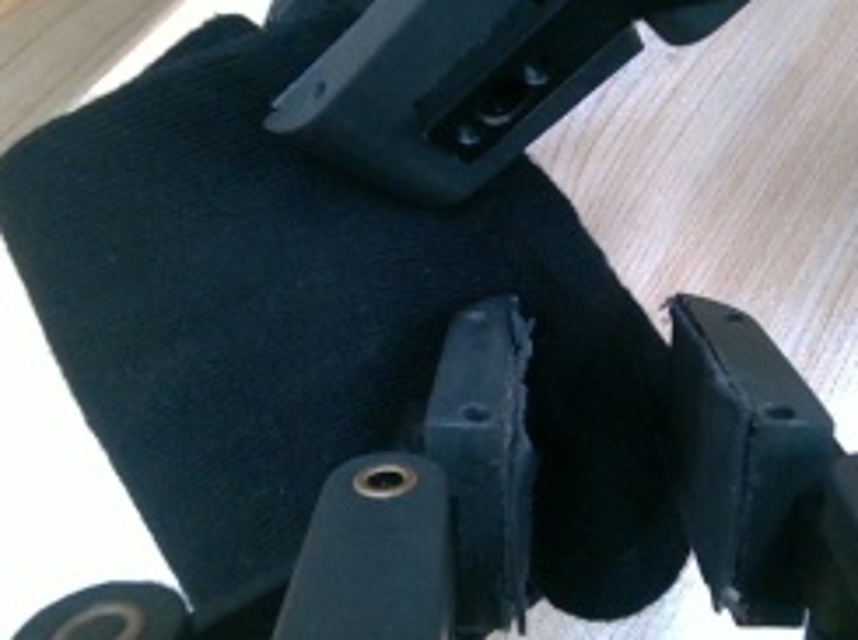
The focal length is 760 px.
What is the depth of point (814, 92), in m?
0.171
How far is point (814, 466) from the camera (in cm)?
7.0
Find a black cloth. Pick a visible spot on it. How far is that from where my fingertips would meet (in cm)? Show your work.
Where the fingertips would meet: at (583, 368), depth ≈ 11.4 cm
Black cloth: at (246, 292), depth ≈ 8.6 cm
Forward = object depth − fingertip depth = 8.6 − 11.4 = -2.8 cm
Right of the fingertips ≈ -4.0 cm
Down from the fingertips ≈ -1.0 cm
Total distance = √(forward² + right² + down²) = √((-2.8)² + (-4.0)² + (-1.0)²) = 5.0 cm
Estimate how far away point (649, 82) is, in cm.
16.5
